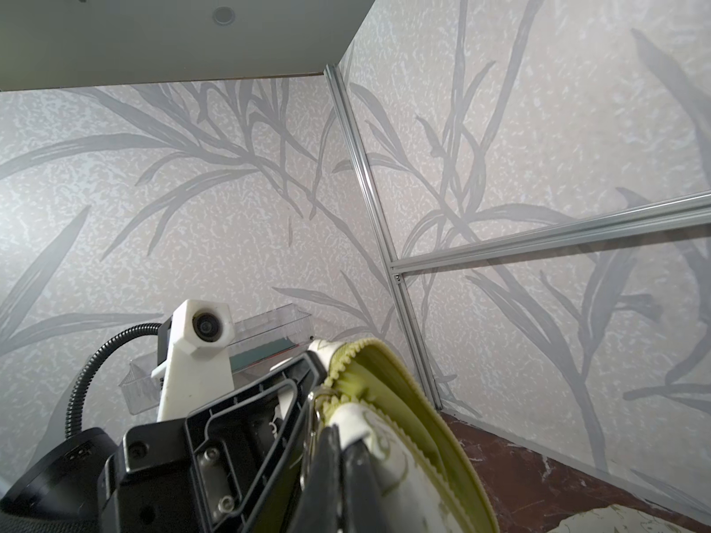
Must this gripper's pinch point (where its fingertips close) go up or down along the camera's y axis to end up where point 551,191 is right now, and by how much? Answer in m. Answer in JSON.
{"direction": "up", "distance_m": 0.162}

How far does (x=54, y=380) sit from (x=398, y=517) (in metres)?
0.732

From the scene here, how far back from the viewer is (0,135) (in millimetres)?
512

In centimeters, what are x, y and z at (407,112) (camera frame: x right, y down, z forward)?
(11.5, -32.5, 68.7)

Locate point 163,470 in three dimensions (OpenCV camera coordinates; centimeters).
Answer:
(-8.6, 8.5, 12.8)

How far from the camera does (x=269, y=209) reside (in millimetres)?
735

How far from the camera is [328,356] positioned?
125mm

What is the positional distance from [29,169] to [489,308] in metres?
0.942

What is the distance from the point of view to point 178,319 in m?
0.183

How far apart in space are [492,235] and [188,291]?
0.640 m

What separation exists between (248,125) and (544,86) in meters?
0.613

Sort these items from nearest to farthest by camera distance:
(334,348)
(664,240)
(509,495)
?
(334,348) < (664,240) < (509,495)

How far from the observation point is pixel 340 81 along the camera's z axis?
0.837 m

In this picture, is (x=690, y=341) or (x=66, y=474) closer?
(x=66, y=474)

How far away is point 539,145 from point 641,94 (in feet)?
0.394

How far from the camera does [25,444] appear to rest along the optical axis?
1.604ft

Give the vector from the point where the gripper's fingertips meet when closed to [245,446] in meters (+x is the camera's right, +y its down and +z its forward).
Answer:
(-0.046, 0.030, 0.046)

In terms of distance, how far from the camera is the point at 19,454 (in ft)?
1.588

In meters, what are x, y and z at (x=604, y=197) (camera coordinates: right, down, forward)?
(0.347, -0.091, 0.444)

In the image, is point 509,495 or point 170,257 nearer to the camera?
point 509,495

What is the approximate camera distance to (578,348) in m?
0.531

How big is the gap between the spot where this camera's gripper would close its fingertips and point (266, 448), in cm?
7.0

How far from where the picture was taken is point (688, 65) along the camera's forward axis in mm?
353

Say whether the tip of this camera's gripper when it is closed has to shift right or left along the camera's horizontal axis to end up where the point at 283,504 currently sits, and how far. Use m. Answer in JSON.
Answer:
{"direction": "left", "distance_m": 0.023}

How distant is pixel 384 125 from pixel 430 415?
0.747 m

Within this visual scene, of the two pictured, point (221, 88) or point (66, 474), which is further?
point (221, 88)

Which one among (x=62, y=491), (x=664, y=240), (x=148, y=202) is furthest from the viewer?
(x=148, y=202)
